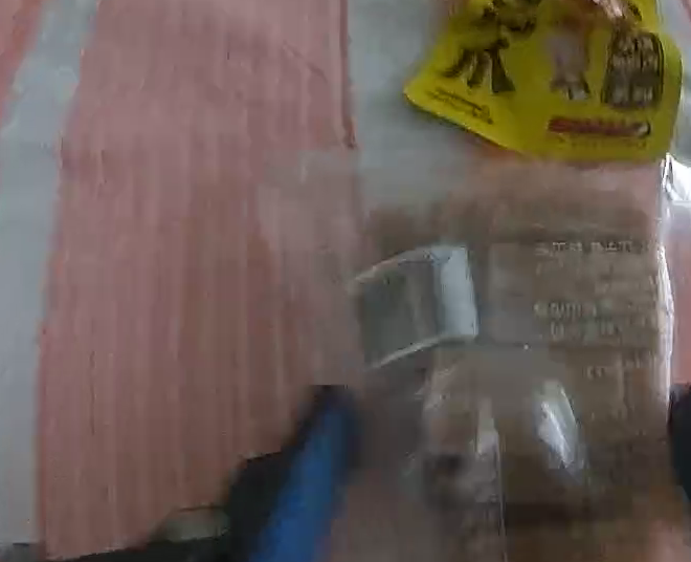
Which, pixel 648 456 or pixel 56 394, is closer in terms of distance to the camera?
pixel 648 456

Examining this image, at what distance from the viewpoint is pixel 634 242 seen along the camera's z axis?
0.359 ft

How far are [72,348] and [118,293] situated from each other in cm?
1.8

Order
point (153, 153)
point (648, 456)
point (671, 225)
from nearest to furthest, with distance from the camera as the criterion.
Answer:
point (648, 456) → point (671, 225) → point (153, 153)

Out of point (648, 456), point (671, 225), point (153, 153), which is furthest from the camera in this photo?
point (153, 153)

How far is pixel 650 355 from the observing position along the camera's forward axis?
103 millimetres

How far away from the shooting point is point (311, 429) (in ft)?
0.340

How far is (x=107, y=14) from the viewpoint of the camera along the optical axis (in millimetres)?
184

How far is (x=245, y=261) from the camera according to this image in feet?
0.473

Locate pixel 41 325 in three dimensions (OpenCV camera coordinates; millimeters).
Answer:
(-76, 12, 145)

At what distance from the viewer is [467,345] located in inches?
4.22

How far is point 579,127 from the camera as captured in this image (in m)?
0.141

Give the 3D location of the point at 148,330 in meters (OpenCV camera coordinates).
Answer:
(-0.045, 0.012, 0.141)

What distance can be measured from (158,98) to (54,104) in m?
0.036

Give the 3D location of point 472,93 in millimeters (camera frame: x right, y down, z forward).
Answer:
(31, -46, 152)

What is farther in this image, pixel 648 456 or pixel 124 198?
pixel 124 198

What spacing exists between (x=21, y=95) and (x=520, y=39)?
0.493ft

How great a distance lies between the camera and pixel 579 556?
0.325ft

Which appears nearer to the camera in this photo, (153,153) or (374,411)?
(374,411)

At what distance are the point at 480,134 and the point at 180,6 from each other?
0.338 feet

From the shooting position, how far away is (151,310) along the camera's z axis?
0.142 metres

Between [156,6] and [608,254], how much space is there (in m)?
0.153

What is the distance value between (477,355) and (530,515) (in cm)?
2.9
